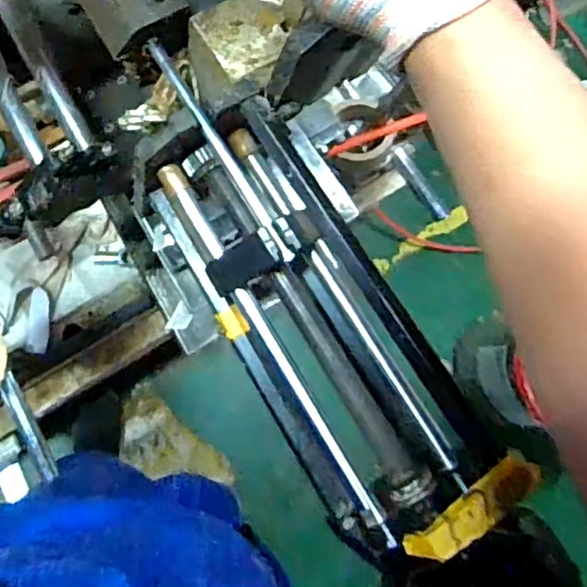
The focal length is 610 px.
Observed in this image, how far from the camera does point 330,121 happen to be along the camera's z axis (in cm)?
53.3

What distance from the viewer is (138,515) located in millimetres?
490

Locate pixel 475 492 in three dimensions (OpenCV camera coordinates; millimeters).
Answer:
(77, 84, 335)

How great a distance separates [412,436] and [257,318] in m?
0.099

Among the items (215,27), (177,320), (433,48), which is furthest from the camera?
(177,320)

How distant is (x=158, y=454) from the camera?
1447 mm

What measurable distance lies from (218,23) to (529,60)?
0.177 metres

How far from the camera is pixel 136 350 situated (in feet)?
3.725

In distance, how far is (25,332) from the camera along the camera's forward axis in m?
1.023

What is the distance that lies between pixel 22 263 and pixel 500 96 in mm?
989

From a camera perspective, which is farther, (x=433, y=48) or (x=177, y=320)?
(x=177, y=320)

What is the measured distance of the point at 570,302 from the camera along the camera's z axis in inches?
9.70

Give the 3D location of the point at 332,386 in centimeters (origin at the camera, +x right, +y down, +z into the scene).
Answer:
(1.7, 4.6, 37.3)

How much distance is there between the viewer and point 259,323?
367 mm

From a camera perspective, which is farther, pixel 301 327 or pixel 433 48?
pixel 301 327

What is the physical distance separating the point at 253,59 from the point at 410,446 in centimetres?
22.5

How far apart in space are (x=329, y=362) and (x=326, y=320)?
2.2 centimetres

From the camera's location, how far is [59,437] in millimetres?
1420

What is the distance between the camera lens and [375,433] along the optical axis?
37.1 cm

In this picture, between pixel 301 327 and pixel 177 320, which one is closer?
pixel 301 327

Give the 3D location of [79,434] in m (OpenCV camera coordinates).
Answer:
(-0.493, 0.308, 1.427)

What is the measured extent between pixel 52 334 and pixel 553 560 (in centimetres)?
87.7

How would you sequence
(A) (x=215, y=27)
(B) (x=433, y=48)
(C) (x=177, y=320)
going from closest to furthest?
(B) (x=433, y=48), (A) (x=215, y=27), (C) (x=177, y=320)
